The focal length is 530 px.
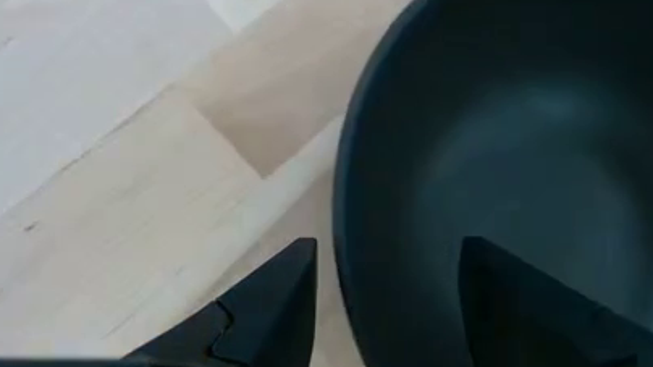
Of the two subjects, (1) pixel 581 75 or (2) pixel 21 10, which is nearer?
(1) pixel 581 75

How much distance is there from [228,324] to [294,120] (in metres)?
0.130

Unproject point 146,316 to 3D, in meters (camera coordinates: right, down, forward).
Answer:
(-0.059, 0.043, 0.173)

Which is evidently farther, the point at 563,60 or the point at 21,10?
the point at 21,10

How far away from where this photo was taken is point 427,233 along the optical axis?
0.161m

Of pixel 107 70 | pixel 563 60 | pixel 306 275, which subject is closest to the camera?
pixel 306 275

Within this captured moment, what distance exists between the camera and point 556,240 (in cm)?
16.7

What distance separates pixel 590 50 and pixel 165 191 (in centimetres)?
14.6

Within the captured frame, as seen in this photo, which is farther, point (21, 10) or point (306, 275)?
point (21, 10)

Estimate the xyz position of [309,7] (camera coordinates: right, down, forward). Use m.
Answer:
(-0.007, -0.068, 0.201)

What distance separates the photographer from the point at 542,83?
0.165m

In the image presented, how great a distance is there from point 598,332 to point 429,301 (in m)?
0.090

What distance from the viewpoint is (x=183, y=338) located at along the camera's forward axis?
0.066 metres

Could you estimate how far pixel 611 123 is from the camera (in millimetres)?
171

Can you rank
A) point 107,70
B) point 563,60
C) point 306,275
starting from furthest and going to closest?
point 107,70
point 563,60
point 306,275

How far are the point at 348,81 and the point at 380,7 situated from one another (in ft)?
0.114

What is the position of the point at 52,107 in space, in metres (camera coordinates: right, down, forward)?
(-0.094, -0.026, 0.182)

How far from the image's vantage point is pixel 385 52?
113 mm

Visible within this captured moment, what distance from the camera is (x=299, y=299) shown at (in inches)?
3.23

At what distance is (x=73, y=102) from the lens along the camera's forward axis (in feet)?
0.600

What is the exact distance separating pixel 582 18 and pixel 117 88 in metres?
0.155

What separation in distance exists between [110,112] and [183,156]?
1.16 inches

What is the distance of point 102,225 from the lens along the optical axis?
0.579 feet
